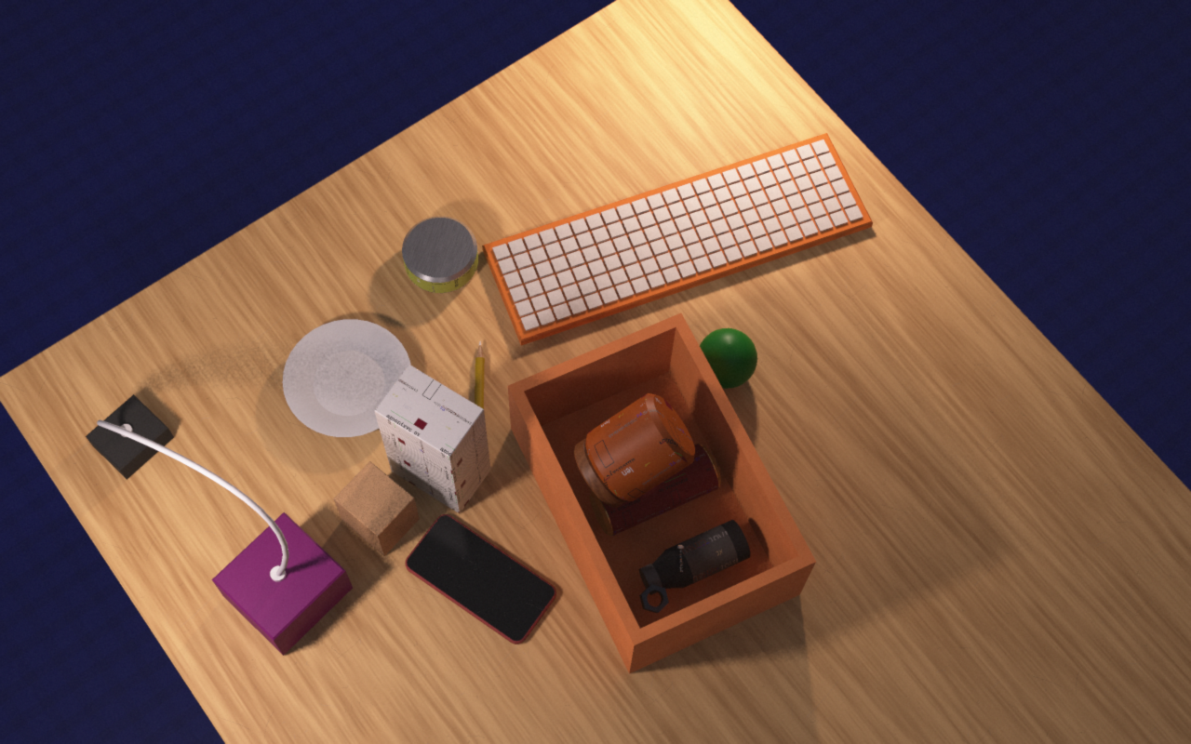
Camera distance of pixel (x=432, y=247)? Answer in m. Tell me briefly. From the viewpoint of this photo, pixel (x=432, y=247) is 1.8 meters away.
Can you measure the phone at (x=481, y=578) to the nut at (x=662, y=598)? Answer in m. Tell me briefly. The estimated distance from the nut at (x=662, y=598) to the phone at (x=481, y=578) is 0.2 meters.
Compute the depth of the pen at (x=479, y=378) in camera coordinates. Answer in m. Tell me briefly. Relative to the camera, the pen at (x=479, y=378) sits at a depth of 1.8 meters.
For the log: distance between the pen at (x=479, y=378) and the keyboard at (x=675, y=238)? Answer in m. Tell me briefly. As the crow flies, the pen at (x=479, y=378) to the keyboard at (x=675, y=238) is 0.3 meters.
